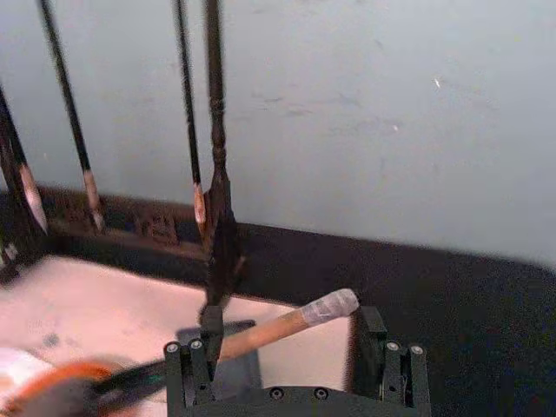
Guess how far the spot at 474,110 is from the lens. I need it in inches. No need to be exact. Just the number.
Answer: 15
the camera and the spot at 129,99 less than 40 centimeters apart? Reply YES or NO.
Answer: NO
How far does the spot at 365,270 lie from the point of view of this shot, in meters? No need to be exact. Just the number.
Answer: 0.41
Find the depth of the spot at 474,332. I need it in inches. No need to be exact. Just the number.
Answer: 13
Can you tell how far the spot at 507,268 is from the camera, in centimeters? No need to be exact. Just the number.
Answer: 41
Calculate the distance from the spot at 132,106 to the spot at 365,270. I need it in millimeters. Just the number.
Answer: 389
